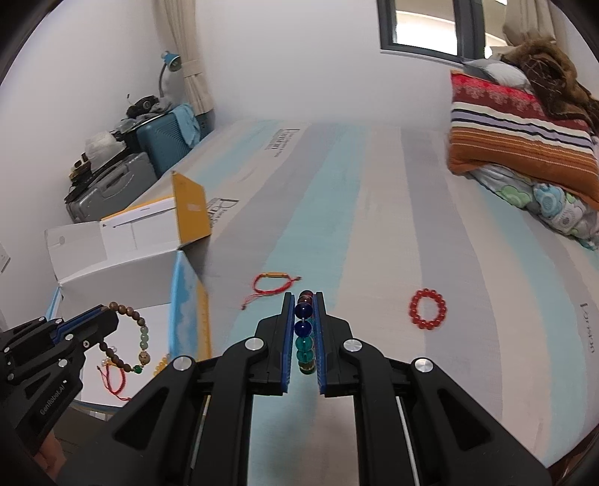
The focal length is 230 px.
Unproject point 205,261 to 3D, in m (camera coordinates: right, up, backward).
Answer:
(-0.213, -0.037, -0.457)

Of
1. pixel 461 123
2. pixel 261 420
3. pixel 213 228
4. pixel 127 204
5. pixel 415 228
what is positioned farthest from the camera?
pixel 127 204

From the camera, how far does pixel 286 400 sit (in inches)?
10.00

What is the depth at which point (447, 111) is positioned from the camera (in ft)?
2.780

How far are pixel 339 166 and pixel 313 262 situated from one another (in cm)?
44.5

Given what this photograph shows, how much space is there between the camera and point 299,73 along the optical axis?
3.062 feet

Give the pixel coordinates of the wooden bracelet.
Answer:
(127, 340)

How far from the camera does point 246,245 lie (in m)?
0.486

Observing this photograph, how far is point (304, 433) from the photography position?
21.9 cm

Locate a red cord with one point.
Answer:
[115,380]

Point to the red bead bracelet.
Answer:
(427, 308)

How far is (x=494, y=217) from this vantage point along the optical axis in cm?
51.4

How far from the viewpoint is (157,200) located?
496 millimetres

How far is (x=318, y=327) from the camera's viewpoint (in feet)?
0.290

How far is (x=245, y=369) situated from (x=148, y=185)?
3.751 ft

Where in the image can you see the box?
(112, 261)

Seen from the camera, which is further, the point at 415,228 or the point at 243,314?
the point at 415,228

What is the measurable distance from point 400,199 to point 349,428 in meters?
0.554

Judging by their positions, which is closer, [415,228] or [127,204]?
[415,228]

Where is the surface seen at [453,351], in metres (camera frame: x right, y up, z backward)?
(0.226, -0.165, -0.273)

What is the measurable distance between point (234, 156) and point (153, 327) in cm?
75.9
